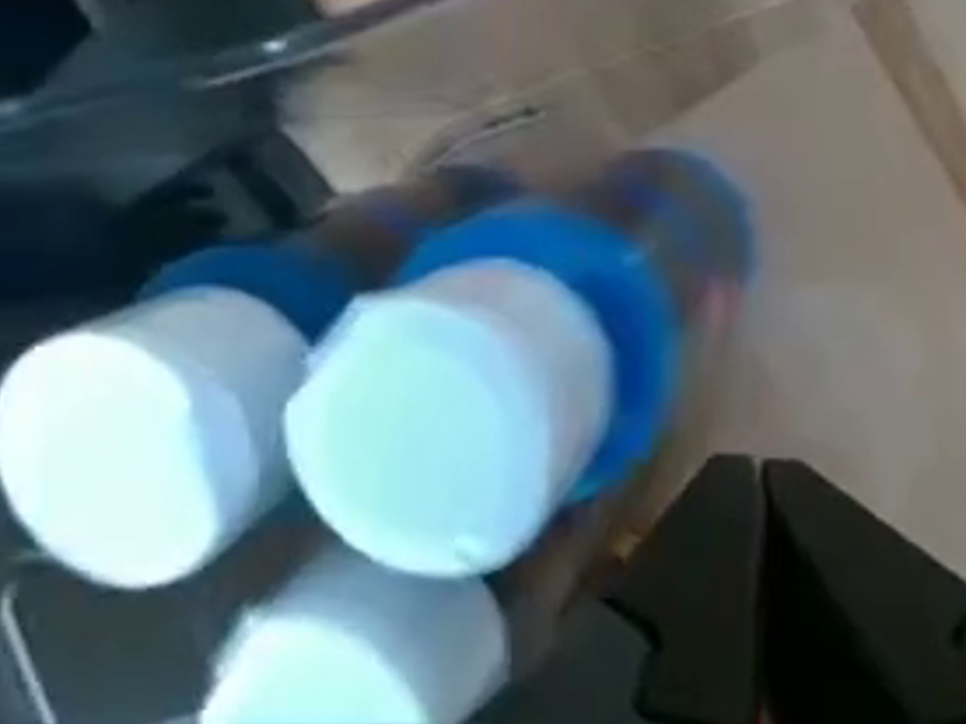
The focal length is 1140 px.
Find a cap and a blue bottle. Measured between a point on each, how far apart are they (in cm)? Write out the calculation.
Cap: pixel (376, 648), depth ~ 10.9 cm
Blue bottle: pixel (491, 389), depth ~ 9.9 cm
Gap in the image plane ~ 2.8 cm
Depth gap = 10.9 - 9.9 = 1.0 cm
Distance = sqrt(gap in the image plane**2 + depth gap**2) = sqrt(2.8**2 + 1.0**2) = 3.0 cm
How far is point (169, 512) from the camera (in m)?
0.110
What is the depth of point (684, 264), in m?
0.144
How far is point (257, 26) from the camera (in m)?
0.200
